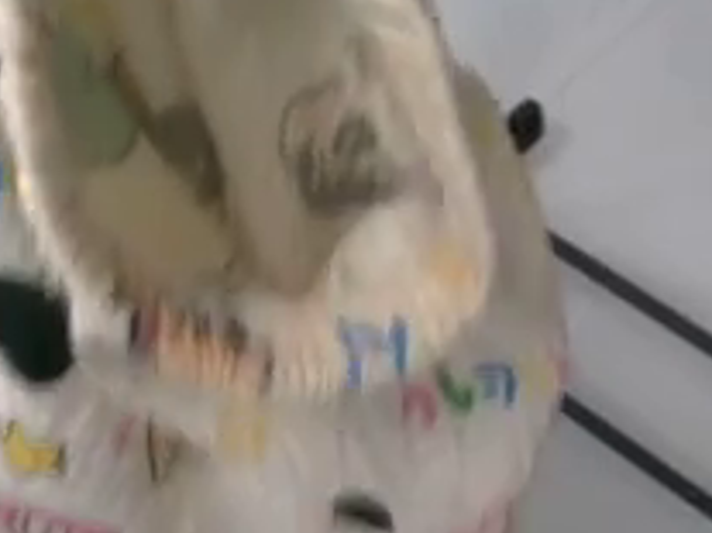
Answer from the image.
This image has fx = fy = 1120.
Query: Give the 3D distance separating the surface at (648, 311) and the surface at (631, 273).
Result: 0.05 meters
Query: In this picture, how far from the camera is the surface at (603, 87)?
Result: 1.37 meters
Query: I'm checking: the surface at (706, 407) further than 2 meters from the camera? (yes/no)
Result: no
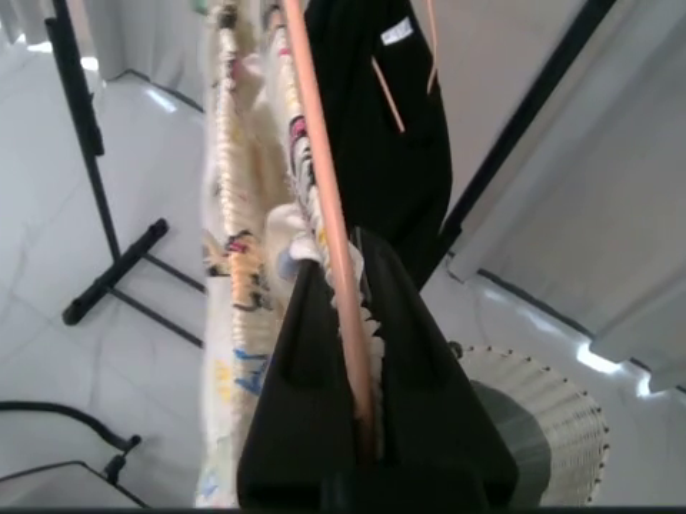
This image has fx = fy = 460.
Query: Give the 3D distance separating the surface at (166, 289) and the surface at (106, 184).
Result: 0.45 meters
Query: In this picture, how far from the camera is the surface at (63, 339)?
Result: 1.15 meters
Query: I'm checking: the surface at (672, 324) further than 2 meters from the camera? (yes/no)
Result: no
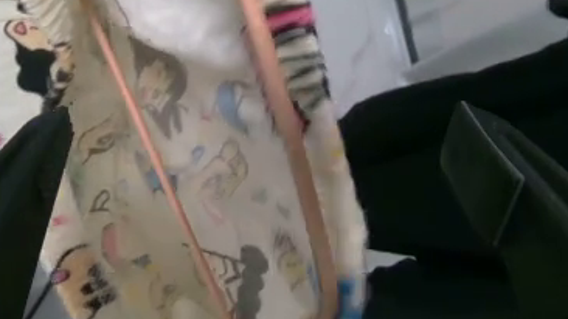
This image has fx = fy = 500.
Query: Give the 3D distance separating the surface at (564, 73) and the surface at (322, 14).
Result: 0.96 meters
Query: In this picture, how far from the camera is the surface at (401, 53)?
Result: 1.56 meters
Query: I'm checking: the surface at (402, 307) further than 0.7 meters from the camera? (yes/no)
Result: no
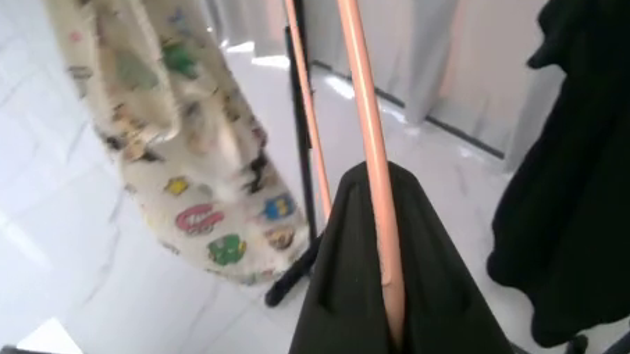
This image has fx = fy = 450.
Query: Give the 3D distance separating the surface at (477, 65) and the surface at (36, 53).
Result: 1.90 meters
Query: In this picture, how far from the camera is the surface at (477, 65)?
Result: 1.44 meters
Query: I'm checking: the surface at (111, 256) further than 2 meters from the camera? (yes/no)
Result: no
